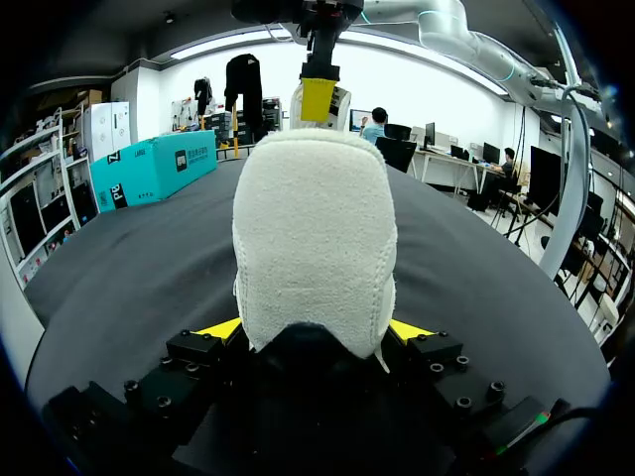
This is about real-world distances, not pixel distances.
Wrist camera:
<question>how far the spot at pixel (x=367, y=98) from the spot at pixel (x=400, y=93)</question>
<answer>~0.604 meters</answer>
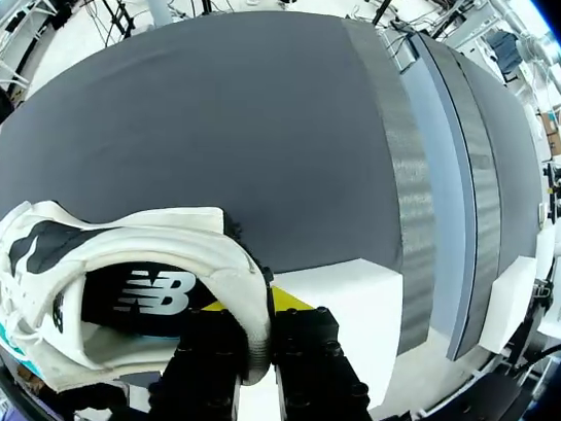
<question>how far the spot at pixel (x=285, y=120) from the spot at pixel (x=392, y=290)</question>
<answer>~0.360 meters</answer>
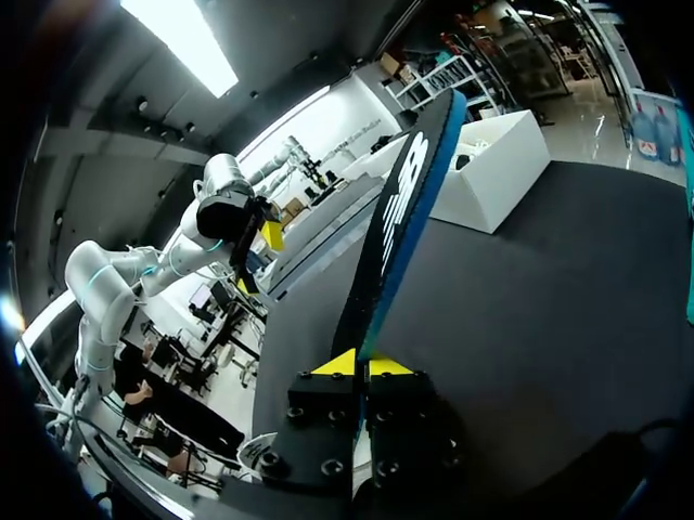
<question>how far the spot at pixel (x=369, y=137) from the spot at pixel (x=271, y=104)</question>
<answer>~2.199 meters</answer>
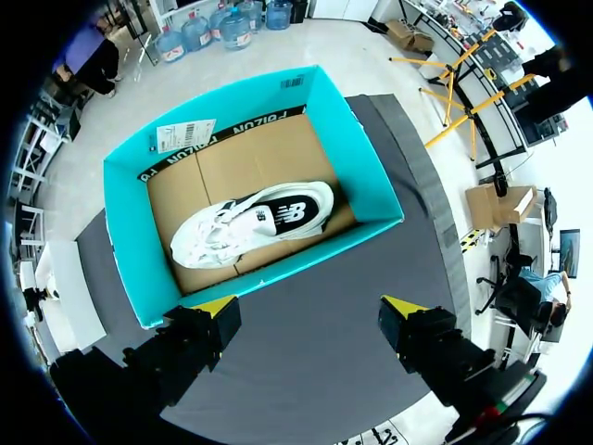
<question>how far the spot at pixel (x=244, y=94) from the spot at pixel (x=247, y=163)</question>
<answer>~0.144 meters</answer>
